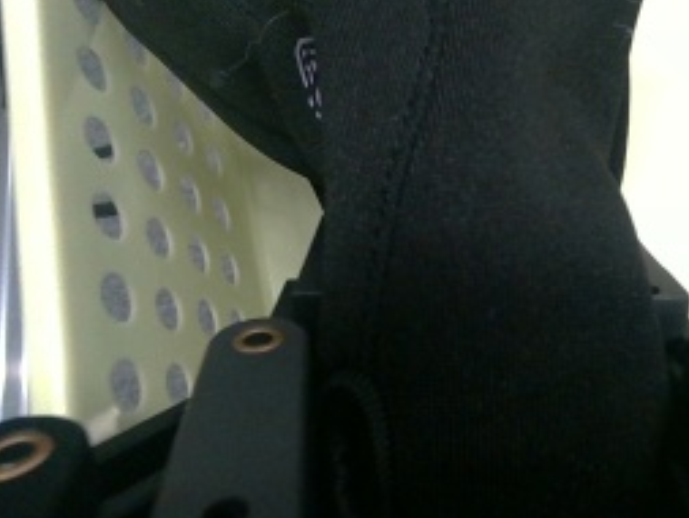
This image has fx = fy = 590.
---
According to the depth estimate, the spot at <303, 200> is 170 millimeters from the camera.
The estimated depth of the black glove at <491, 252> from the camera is 68 millimeters.
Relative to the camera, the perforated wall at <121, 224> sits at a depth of 115 millimeters.
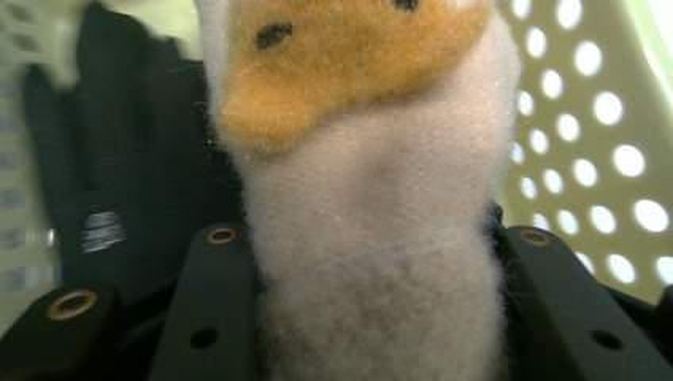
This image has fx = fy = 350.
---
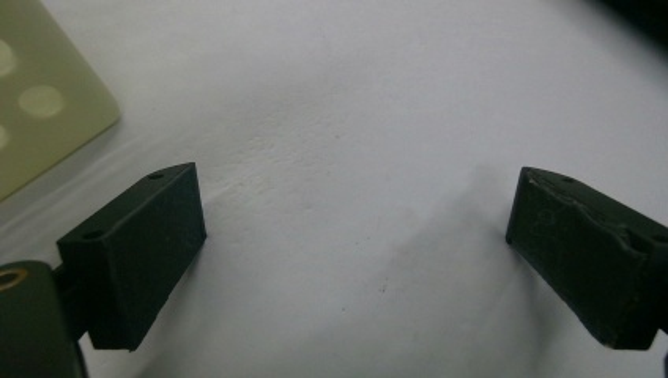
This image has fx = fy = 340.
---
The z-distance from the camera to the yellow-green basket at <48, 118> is 95 millimeters.
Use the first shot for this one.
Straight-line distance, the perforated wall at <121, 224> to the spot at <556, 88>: 80 millimeters.
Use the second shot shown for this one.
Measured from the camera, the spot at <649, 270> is 96 millimeters away.
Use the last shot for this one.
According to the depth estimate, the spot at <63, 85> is 93 millimeters from the camera.
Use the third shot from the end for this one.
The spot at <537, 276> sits 67 millimeters from the camera.
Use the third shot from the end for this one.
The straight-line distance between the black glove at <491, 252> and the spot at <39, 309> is 67 millimeters.
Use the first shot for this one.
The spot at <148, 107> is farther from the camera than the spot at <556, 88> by 61 millimeters.
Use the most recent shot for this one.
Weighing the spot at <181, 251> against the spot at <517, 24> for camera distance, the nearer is the spot at <181, 251>.
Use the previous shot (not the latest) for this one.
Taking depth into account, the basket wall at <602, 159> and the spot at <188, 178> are 142 millimeters apart.
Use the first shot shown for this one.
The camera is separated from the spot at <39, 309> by 94 millimeters.
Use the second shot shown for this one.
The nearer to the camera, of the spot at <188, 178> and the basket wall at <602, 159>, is the basket wall at <602, 159>.
